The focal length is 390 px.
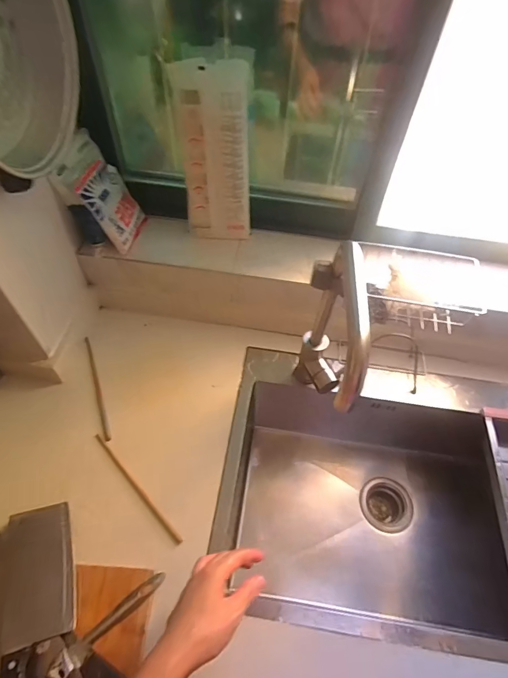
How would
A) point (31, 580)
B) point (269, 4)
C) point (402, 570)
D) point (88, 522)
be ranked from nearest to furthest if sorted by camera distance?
point (31, 580) → point (88, 522) → point (402, 570) → point (269, 4)

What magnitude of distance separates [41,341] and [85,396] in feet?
0.416

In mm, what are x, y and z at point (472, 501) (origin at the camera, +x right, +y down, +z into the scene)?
(513, 382, 920)

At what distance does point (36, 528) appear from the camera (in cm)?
58.3

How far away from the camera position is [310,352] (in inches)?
28.06

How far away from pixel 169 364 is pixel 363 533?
0.531 m

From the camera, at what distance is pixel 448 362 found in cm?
83.2

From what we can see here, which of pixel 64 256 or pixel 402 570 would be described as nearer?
pixel 64 256

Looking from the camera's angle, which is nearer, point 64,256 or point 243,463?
point 64,256

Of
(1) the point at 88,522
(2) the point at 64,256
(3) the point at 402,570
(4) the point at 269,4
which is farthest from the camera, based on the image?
(4) the point at 269,4

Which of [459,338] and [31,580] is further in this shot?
[459,338]

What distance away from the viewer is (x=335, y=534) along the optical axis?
32.65 inches

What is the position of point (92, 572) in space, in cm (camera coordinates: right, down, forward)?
(-22.9, 33.0, 55.4)

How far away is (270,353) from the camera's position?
0.798m

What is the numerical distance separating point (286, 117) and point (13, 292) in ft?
3.443

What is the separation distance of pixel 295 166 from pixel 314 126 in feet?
0.439

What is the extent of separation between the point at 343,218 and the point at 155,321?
43.5cm

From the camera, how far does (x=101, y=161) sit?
70.9 centimetres

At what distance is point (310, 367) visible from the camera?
2.349ft

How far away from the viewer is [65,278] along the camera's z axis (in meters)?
0.709

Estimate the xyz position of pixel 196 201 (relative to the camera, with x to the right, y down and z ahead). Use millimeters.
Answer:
(-106, -255, 728)

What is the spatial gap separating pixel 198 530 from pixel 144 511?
9.2 cm

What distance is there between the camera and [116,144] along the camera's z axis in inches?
28.80
